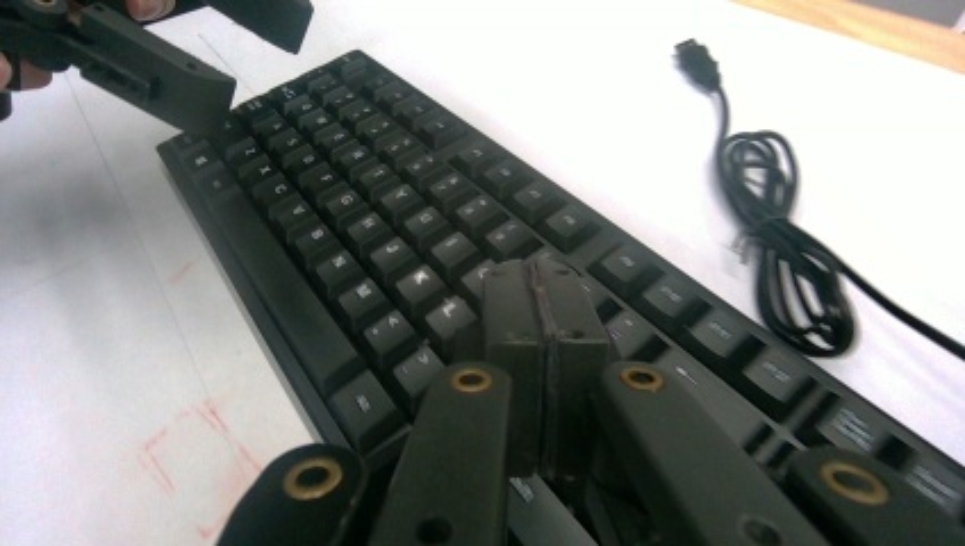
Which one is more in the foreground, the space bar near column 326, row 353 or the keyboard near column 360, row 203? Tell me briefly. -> Looks like the space bar.
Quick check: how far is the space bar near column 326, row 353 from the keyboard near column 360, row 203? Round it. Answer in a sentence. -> I get 7 cm.
